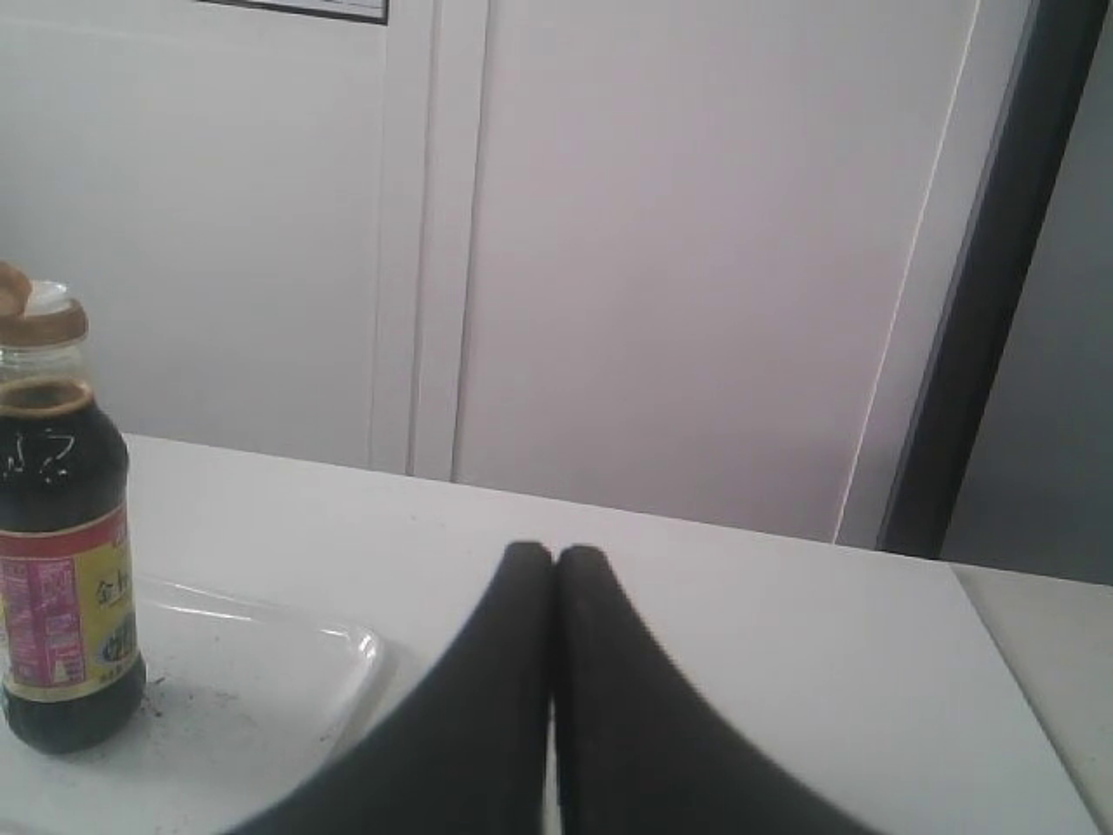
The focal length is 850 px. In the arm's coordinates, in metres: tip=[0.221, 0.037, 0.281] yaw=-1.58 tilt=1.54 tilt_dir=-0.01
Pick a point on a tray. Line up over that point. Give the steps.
Tray: at (263, 668)
Where the gripper would land: below the picture
Error right in the picture ≈ -0.150 m
Error up in the picture ≈ 0.311 m
Picture right, in the arm's axes = (cos(yaw), sin(yaw)) = (cos(-1.58), sin(-1.58)) = (-0.009, -1.000)
Picture up, in the arm's axes = (-sin(yaw), cos(yaw)) = (1.000, -0.009)
Move = error right × picture right + error up × picture up = -0.150 × (-0.009, -1.000) + 0.311 × (1.000, -0.009) = (0.312, 0.147) m
Target = tip + move = (0.221, 0.037) + (0.312, 0.147) = (0.533, 0.184) m
Distance to move = √(0.312² + 0.147²) = 0.345 m
Lined up to begin with (within 0.02 m)? 0.345 ≥ 0.02, so no
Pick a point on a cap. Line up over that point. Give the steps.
Cap: at (39, 317)
Where the gripper would land: below the picture
Error right in the picture ≈ -0.213 m
Error up in the picture ≈ 0.257 m
Picture right, in the arm's axes = (cos(yaw), sin(yaw)) = (cos(-1.58), sin(-1.58)) = (-0.009, -1.000)
Picture up, in the arm's axes = (-sin(yaw), cos(yaw)) = (1.000, -0.009)
Move = error right × picture right + error up × picture up = -0.213 × (-0.009, -1.000) + 0.257 × (1.000, -0.009) = (0.259, 0.211) m
Target = tip + move = (0.221, 0.037) + (0.259, 0.211) = (0.480, 0.248) m
Distance to move = √(0.259² + 0.211²) = 0.334 m
Lined up to begin with (within 0.02 m)? 0.334 ≥ 0.02, so no
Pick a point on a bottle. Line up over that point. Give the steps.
Bottle: at (65, 557)
Where the gripper would land: below the picture
Error right in the picture ≈ -0.212 m
Error up in the picture ≈ 0.243 m
Picture right, in the arm's axes = (cos(yaw), sin(yaw)) = (cos(-1.58), sin(-1.58)) = (-0.009, -1.000)
Picture up, in the arm's axes = (-sin(yaw), cos(yaw)) = (1.000, -0.009)
Move = error right × picture right + error up × picture up = -0.212 × (-0.009, -1.000) + 0.243 × (1.000, -0.009) = (0.245, 0.210) m
Target = tip + move = (0.221, 0.037) + (0.245, 0.210) = (0.466, 0.247) m
Distance to move = √(0.245² + 0.210²) = 0.323 m
Lined up to begin with (within 0.02 m)? 0.323 ≥ 0.02, so no
